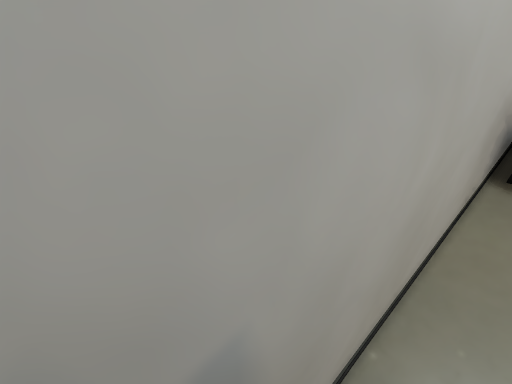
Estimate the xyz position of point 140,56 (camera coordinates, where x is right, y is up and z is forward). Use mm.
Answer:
(-57, 67, 141)

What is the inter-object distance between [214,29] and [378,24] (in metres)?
0.182

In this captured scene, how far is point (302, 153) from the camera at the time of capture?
26.4 centimetres

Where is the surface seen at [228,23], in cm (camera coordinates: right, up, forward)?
(-1.6, 9.7, 16.5)

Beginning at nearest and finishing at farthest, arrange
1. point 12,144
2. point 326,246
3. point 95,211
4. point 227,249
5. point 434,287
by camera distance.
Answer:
point 12,144 → point 95,211 → point 227,249 → point 326,246 → point 434,287

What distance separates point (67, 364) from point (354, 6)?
333mm

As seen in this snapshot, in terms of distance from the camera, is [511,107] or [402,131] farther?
[511,107]

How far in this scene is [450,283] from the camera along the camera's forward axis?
2.986 ft

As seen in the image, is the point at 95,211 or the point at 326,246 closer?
the point at 95,211

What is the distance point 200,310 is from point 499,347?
0.917 m

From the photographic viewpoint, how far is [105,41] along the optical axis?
12.9 centimetres

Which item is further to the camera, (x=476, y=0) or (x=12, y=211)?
(x=476, y=0)

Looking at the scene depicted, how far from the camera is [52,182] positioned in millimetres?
137

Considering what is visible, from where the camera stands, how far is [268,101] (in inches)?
8.26

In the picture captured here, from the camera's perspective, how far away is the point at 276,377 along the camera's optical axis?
0.457m

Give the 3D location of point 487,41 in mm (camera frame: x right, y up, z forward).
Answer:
(404, 263, 498)

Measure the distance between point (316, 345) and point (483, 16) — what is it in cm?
61.1

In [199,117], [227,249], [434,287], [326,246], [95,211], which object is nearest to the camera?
[95,211]

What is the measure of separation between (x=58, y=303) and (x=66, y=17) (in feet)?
0.483

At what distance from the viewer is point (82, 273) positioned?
166 millimetres

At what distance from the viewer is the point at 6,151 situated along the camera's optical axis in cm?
12.1

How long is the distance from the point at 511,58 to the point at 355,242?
62.9 centimetres

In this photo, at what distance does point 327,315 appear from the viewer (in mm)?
507
